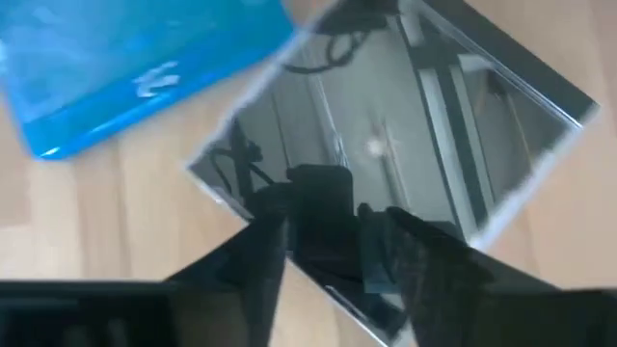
How far away does the surface at (366, 325) sit from the point where this was shot?
a) 0.07 m
b) 0.14 m
c) 0.02 m
d) 0.03 m
b)
Give an estimate of the distance between the surface at (366, 325) and the surface at (30, 221).
a) 0.09 m
b) 0.17 m
c) 0.04 m
d) 0.33 m
b)
Work out how far the surface at (502, 47) is from the camera's viewpoint.
a) 0.04 m
b) 0.02 m
c) 0.15 m
d) 0.08 m
c)
